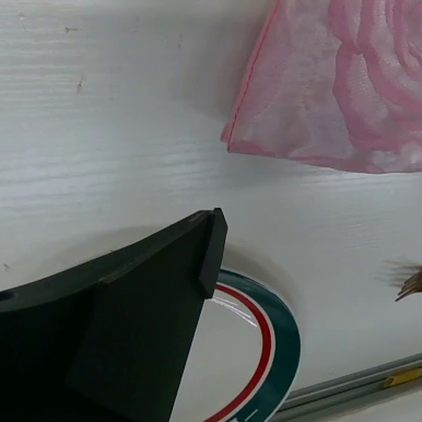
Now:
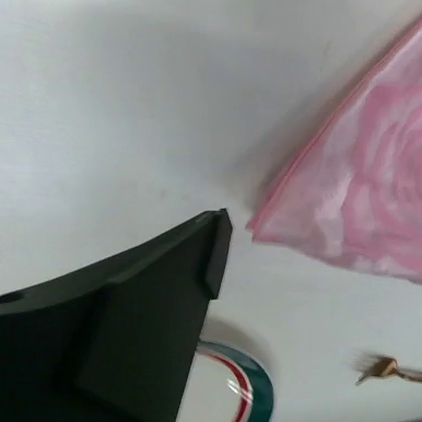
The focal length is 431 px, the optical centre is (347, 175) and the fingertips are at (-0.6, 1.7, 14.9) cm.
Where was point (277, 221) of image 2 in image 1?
[253, 123]
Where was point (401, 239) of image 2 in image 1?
out of view
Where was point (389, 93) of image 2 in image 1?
out of view
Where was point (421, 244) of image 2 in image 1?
out of view
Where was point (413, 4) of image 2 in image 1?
out of view
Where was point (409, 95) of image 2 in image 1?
out of view
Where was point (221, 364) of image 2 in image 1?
[228, 299]
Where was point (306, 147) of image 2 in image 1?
[267, 18]
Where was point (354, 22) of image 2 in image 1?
out of view
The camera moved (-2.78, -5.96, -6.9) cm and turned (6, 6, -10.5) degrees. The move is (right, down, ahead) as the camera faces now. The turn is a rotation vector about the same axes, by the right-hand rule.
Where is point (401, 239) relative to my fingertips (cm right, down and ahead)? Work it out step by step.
In image 1: out of view, so can't triangulate
Estimated depth ≈ 36.0 cm
Right of the camera = (x - centre x) · depth / focal length = (401 - 347) · 36.0 / 431 = 4.5 cm
Down from the camera = (y - centre y) · depth / focal length = (239 - 175) · 36.0 / 431 = 5.3 cm
From the fingertips = (right, down, depth) - fingertips = (4.5, 5.3, 36.0) - (-0.6, 1.7, 14.9) = (5.1, 3.6, 21.1) cm
Would the fingertips close on that exact spot? no
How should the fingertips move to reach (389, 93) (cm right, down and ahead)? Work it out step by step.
In image 1: out of view, so can't triangulate
Estimated depth ≈ 29.2 cm
Right of the camera = (x - centre x) · depth / focal length = (389 - 347) · 29.2 / 431 = 2.8 cm
Down from the camera = (y - centre y) · depth / focal length = (93 - 175) · 29.2 / 431 = -5.6 cm
From the fingertips = (right, down, depth) - fingertips = (2.8, -5.6, 29.2) - (-0.6, 1.7, 14.9) = (3.4, -7.3, 14.3) cm
Would the fingertips close on that exact spot? no
